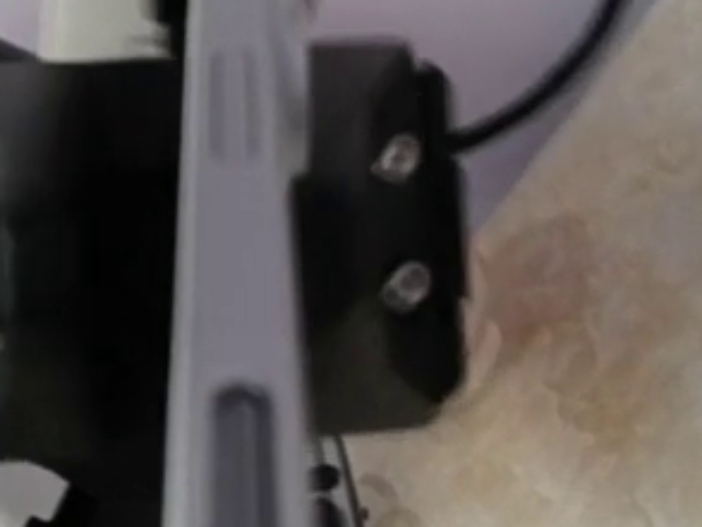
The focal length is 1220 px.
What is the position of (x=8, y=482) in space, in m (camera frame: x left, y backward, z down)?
(0.134, -0.462, 0.086)

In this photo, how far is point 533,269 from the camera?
1.930 feet

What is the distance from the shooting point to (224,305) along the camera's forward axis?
0.260 ft

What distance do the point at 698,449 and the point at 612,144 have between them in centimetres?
22.2

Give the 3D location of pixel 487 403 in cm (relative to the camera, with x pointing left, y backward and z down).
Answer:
(-6.2, -55.4, 6.3)

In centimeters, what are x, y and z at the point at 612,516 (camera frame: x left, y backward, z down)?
(-9.2, -42.3, 8.8)

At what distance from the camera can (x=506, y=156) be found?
0.69 metres

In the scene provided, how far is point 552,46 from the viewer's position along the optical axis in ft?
2.23

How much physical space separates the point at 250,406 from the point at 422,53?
0.62 metres

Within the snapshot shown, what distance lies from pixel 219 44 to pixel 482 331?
1.560 feet

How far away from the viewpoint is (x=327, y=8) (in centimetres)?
65.8

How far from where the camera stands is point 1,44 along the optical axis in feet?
0.99

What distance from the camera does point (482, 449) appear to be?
0.53m

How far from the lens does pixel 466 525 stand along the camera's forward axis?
1.655 ft

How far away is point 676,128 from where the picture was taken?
543 millimetres

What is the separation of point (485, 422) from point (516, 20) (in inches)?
9.59

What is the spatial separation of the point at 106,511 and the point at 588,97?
1.115ft
